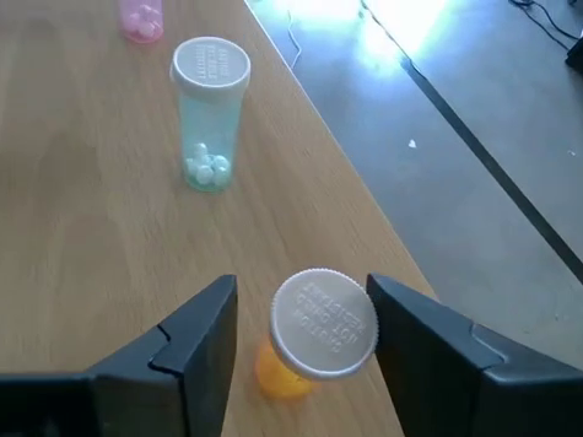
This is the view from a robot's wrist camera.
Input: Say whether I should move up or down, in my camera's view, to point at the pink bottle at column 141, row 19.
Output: up
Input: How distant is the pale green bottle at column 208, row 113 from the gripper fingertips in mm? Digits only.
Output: 70
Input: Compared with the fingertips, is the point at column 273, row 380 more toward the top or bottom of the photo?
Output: bottom
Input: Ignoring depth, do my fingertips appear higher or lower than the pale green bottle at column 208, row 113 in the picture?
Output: lower
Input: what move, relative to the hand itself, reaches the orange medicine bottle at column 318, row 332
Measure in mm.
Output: right 1, then down 1, then back 18
